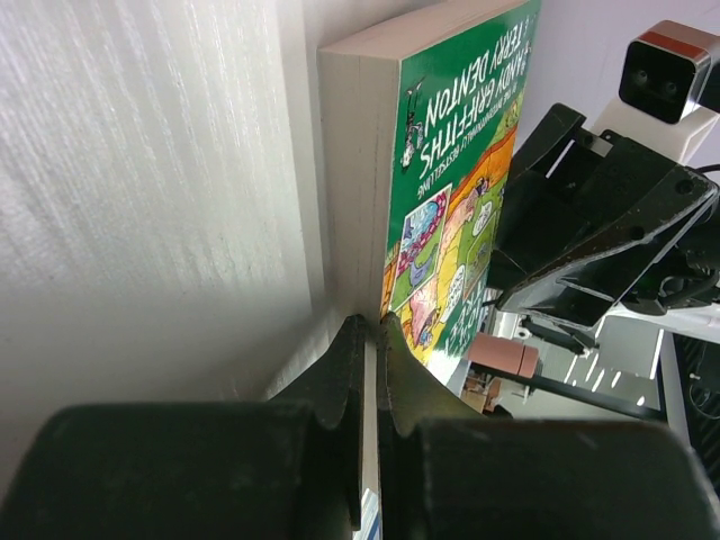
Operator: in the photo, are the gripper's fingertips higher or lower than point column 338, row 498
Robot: Higher
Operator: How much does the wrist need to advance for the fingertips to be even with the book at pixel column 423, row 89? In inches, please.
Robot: 0.7 in
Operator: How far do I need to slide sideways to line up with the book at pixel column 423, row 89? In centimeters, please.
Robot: Right by 1.3 cm
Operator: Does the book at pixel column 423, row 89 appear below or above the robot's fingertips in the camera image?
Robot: Above
